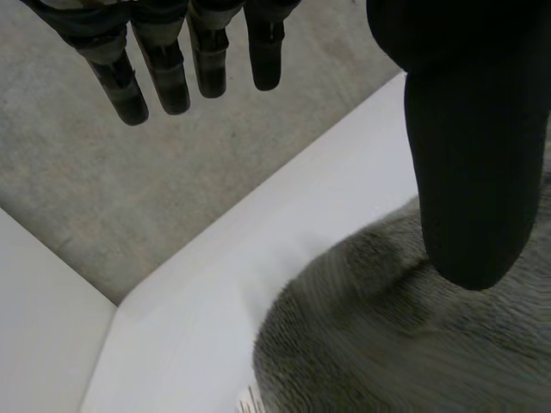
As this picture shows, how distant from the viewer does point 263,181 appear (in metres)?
0.625

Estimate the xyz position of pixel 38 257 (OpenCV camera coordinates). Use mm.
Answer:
(-365, 74, 513)

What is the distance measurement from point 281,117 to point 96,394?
1.610 ft

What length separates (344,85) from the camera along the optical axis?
0.619 metres

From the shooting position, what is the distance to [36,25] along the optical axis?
0.483 m

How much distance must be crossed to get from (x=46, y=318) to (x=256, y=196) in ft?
1.149

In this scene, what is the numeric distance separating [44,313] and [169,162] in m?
0.285

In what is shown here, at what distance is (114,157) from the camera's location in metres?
0.551

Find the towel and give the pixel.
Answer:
[414, 344]

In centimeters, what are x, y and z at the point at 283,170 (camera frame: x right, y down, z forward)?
(1.3, -6.9, 60.7)

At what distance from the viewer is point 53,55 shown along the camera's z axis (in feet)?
1.628

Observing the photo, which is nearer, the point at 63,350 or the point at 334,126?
the point at 63,350

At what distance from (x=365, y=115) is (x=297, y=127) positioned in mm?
121

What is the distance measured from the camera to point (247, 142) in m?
0.601

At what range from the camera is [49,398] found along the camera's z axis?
370mm

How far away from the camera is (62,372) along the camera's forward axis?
0.405 metres

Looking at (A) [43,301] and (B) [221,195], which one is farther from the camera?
(B) [221,195]
